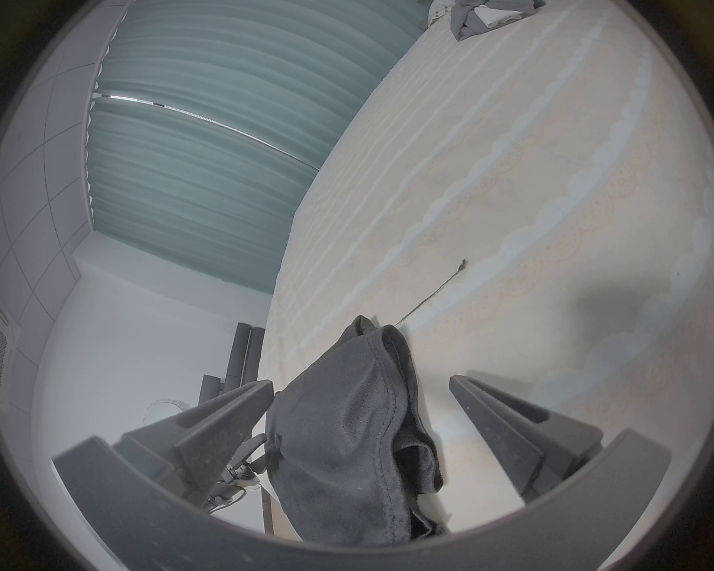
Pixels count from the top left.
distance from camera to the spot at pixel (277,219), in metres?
About 1.586 m.
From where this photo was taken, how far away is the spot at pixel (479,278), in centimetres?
The spot at pixel (479,278) sits about 10.7 cm away.
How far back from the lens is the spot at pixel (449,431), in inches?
It's 3.5 in away.
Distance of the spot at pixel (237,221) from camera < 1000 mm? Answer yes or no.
No.
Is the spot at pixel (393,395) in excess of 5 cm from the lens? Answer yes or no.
Yes.
